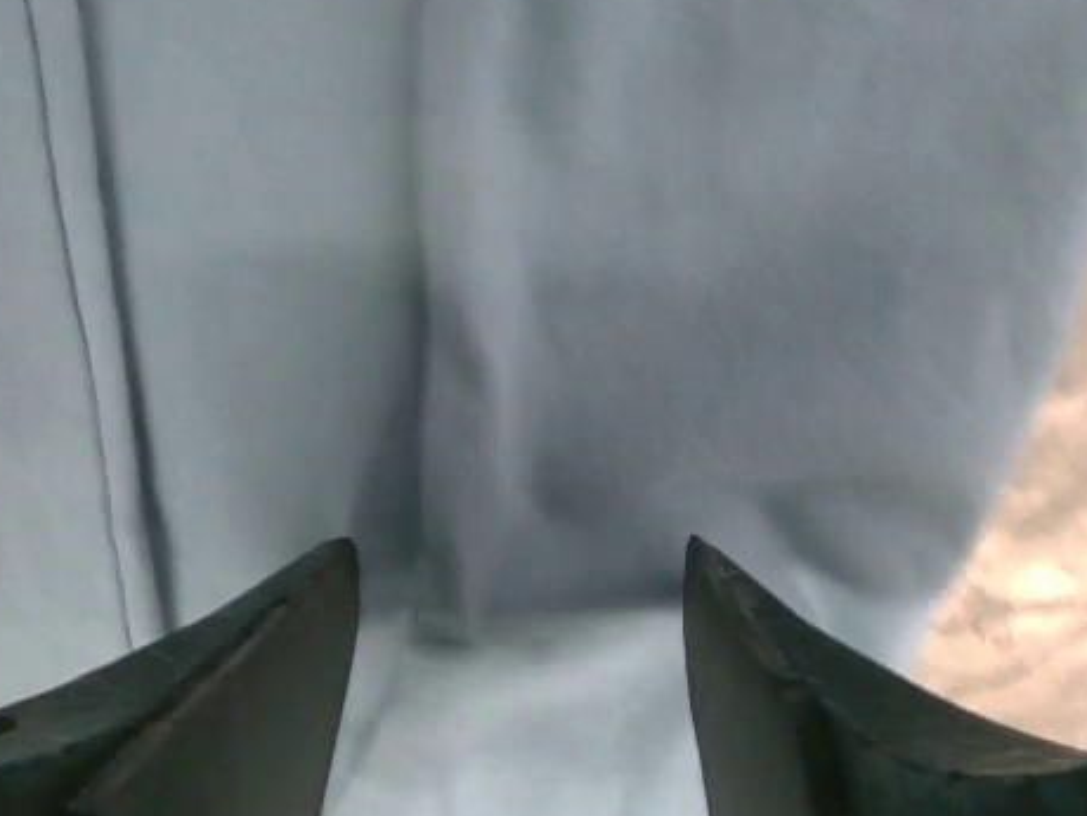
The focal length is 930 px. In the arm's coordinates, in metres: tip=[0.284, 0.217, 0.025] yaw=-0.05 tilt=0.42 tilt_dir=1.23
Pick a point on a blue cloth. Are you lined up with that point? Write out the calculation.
Blue cloth: at (518, 237)
Where the gripper would land: (515, 550)
Error right in the image ≈ 0.001 m
Error up in the image ≈ 0.051 m
Image right, in the arm's axes = (cos(yaw), sin(yaw)) = (cos(-0.05), sin(-0.05)) = (0.999, -0.050)
Image up, in the arm's axes = (-sin(yaw), cos(yaw)) = (0.050, 0.999)
Move = error right * image right + error up * image up = 0.001 * (0.999, -0.050) + 0.051 * (0.050, 0.999) = (0.004, 0.051) m
Goal = tip + move = (0.284, 0.217) + (0.004, 0.051) = (0.288, 0.268) m
Distance to move = sqrt(0.004^2 + 0.051^2) = 0.051 m
Lined up (within 0.02 m)? 0.051 >= 0.02, so no
